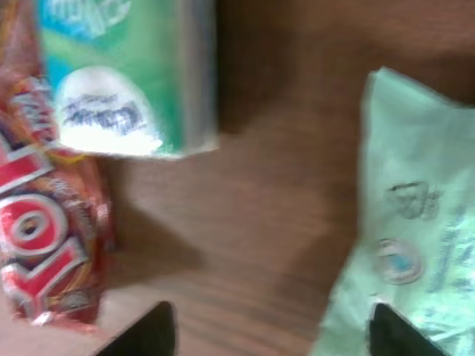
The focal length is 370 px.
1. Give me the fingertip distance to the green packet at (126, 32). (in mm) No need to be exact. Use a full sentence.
The Euclidean distance from the gripper fingertips to the green packet at (126, 32) is 88 millimetres.
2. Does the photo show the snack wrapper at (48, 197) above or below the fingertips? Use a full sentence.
The snack wrapper at (48, 197) appears above the fingertips in the photo.
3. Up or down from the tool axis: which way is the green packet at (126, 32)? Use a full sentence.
In the tool frame, the vertical direction toward the green packet at (126, 32) is up.
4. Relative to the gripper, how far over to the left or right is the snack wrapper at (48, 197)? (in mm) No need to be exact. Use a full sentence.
Compared with the fingertips, the snack wrapper at (48, 197) sits off to the side by 87 millimetres to the left.
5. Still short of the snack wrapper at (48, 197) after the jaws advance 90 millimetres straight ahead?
No
